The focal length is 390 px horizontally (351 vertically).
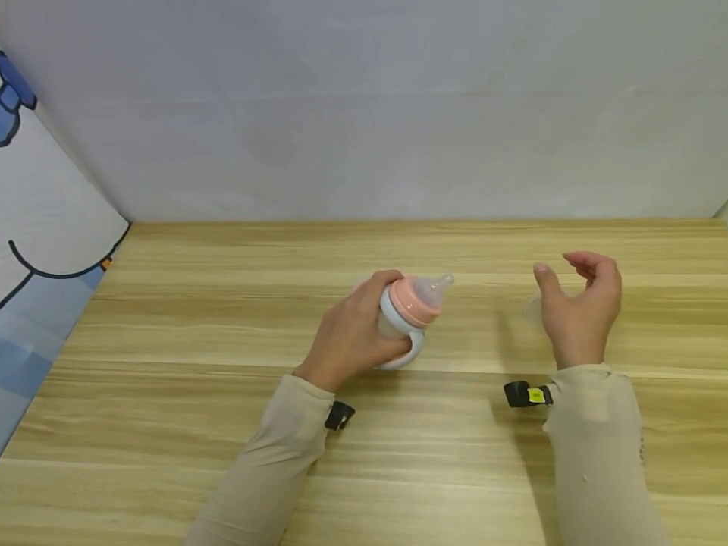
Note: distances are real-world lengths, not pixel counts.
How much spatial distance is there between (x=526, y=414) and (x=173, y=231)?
2.092 feet

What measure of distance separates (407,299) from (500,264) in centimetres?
26.6

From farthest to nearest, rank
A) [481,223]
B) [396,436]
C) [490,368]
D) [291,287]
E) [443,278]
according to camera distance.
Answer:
[481,223]
[291,287]
[490,368]
[396,436]
[443,278]

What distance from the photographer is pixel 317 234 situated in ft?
2.20

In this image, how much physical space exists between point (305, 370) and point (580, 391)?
26.2cm

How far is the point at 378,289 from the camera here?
40.8 cm

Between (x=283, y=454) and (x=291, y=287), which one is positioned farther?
(x=291, y=287)

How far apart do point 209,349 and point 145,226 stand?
32.2cm

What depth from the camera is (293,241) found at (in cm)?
66.2

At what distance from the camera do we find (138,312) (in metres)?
0.57

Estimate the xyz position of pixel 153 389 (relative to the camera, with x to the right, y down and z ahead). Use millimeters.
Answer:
(-280, 171, 496)

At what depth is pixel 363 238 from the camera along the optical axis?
0.66 meters

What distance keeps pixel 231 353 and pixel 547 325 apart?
39.5 centimetres

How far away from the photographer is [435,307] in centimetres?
40.4

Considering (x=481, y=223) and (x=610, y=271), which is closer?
(x=610, y=271)

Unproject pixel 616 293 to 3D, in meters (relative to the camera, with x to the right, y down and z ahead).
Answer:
(0.261, 0.023, 0.419)

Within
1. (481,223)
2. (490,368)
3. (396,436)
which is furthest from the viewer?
(481,223)

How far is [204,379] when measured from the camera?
50.4 cm

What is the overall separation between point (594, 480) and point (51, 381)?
655mm

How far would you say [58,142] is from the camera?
0.55m

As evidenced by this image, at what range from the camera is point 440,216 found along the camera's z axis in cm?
68.3

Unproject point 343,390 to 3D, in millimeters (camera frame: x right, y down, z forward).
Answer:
(-27, 167, 495)

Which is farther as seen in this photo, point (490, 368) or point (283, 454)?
point (490, 368)
